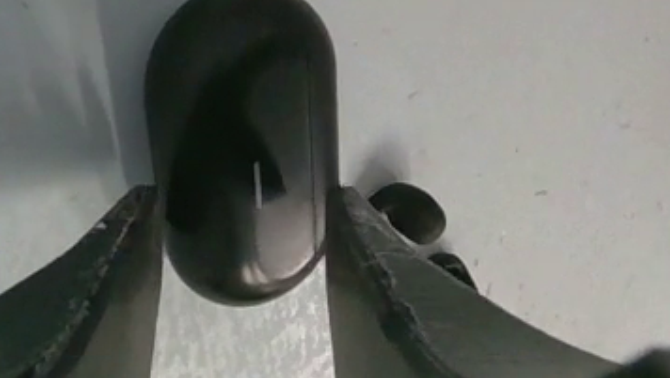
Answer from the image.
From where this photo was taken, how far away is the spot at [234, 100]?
That's 5.5 inches.
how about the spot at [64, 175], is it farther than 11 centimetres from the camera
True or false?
True.
